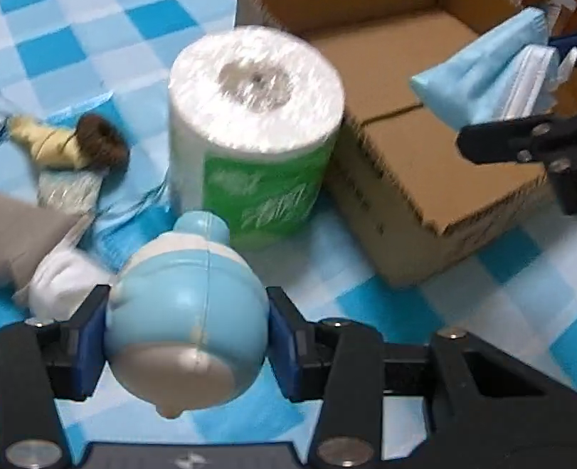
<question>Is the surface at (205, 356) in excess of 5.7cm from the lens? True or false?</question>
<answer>true</answer>
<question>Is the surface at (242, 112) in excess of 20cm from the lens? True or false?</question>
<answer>true</answer>
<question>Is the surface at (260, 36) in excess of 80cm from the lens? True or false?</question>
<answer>false</answer>
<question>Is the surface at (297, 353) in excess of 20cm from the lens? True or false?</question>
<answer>false</answer>
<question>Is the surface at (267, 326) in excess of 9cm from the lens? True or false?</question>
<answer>true</answer>
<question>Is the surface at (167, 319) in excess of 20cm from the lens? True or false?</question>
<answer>false</answer>
